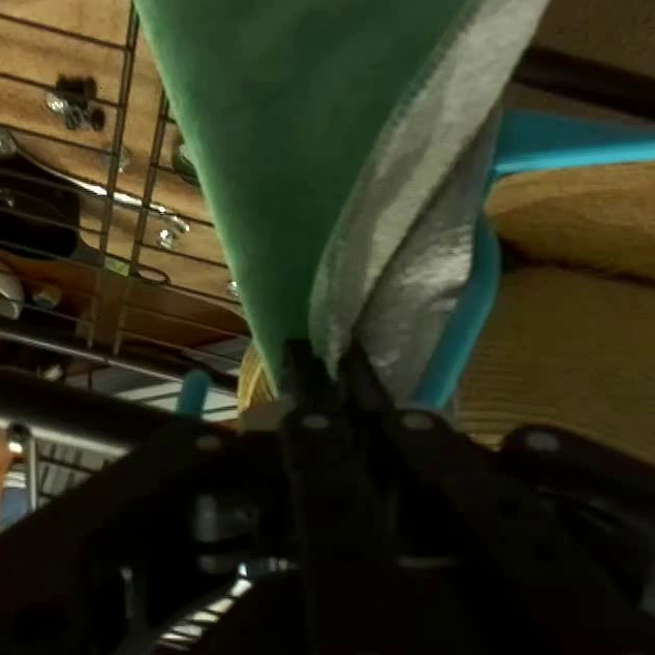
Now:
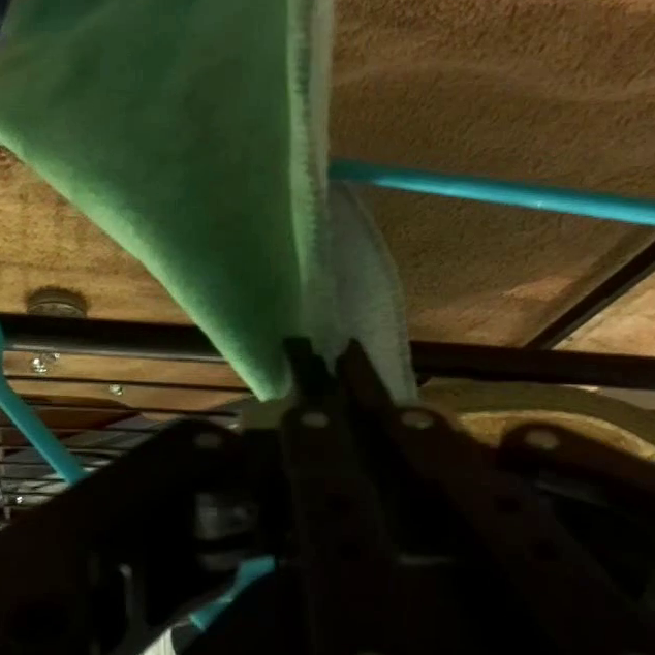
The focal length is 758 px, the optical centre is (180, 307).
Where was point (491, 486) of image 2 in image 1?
on the gripper
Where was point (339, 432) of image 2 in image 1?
on the gripper
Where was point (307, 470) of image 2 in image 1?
on the gripper
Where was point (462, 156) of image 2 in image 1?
out of view
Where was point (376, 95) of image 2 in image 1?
out of view
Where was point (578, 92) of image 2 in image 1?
out of view
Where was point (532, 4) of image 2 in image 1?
out of view
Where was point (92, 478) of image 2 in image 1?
on the gripper
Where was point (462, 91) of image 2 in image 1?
out of view
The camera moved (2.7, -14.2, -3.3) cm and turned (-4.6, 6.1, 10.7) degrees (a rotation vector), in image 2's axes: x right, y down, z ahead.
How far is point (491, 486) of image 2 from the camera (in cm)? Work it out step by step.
Same point in image 1: it moves with the camera, so can't triangulate
Estimated depth ≈ 10.1 cm
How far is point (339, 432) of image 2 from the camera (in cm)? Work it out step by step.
Same point in image 1: it moves with the camera, so can't triangulate
Estimated depth ≈ 12.5 cm
